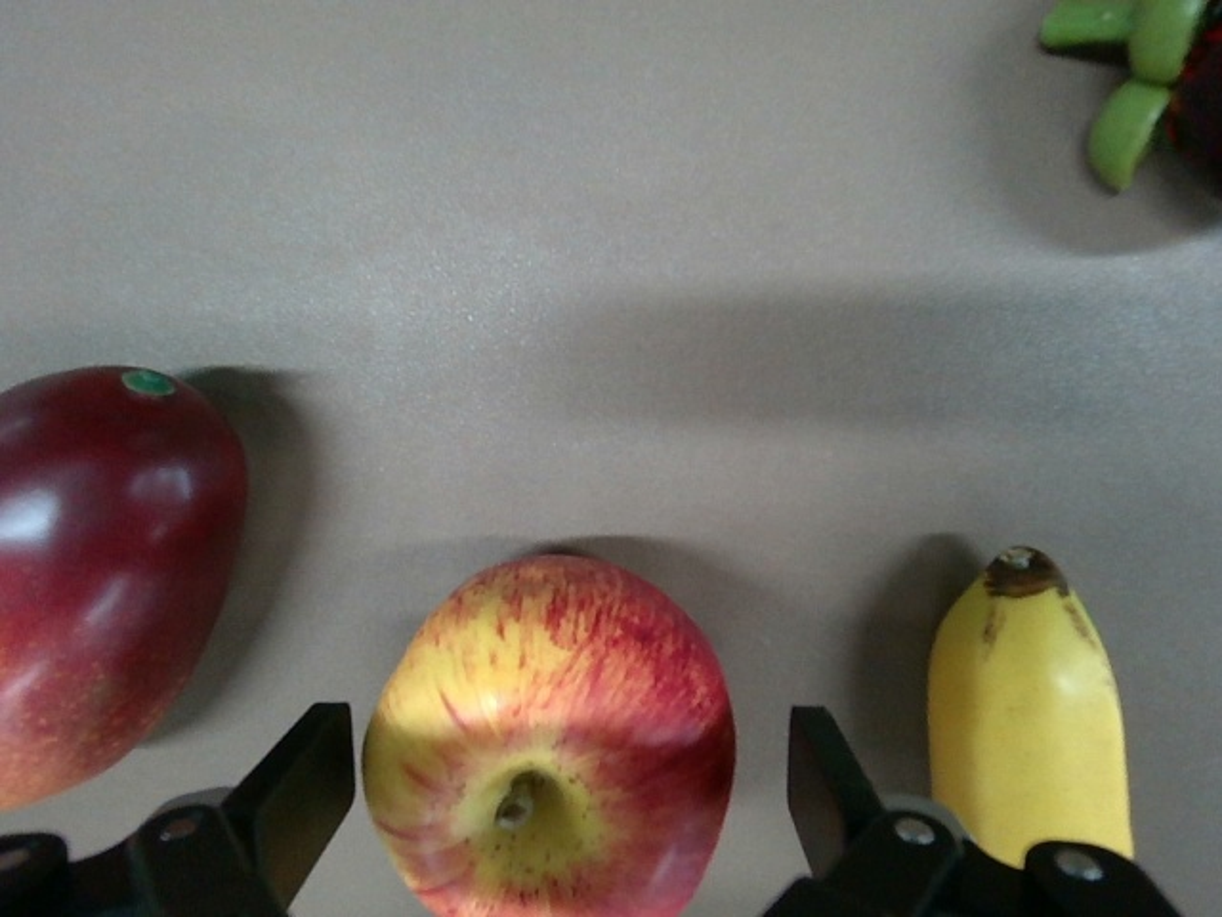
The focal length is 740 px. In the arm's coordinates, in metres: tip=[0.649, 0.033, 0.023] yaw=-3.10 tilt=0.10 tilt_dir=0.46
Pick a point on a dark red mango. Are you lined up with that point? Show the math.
Dark red mango: pixel (96, 554)
Spot straight below the gripper: (570, 746)
Gap right in the picture ≈ -0.090 m
Gap up in the picture ≈ 0.049 m
Picture right, in the arm's axes = (cos(yaw), sin(yaw)) = (cos(-3.10), sin(-3.10)) = (-0.999, -0.042)
Picture up, in the arm's axes = (-sin(yaw), cos(yaw)) = (0.042, -0.999)
Move = gap right × picture right + gap up × picture up = -0.090 × (-0.999, -0.042) + 0.049 × (0.042, -0.999) = (0.092, -0.045) m
New position = tip + move = (0.649, 0.033) + (0.092, -0.045) = (0.741, -0.012) m
Distance to move = √(0.092² + (-0.045)²) = 0.102 m
Lined up (within 0.02 m)? 0.102 ≥ 0.02, so no
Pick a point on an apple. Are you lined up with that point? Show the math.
Apple: pixel (548, 736)
Spot straight below the gripper: (570, 746)
Gap right in the picture ≈ 0.003 m
Gap up in the picture ≈ 0.021 m
Picture right, in the arm's axes = (cos(yaw), sin(yaw)) = (cos(-3.10), sin(-3.10)) = (-0.999, -0.042)
Picture up, in the arm's axes = (-sin(yaw), cos(yaw)) = (0.042, -0.999)
Move = gap right × picture right + gap up × picture up = 0.003 × (-0.999, -0.042) + 0.021 × (0.042, -0.999) = (-0.002, -0.021) m
New position = tip + move = (0.649, 0.033) + (-0.002, -0.021) = (0.647, 0.012) m
Distance to move = √((-0.002)² + (-0.021)²) = 0.021 m
Lined up (within 0.02 m)? 0.021 ≥ 0.02, so no
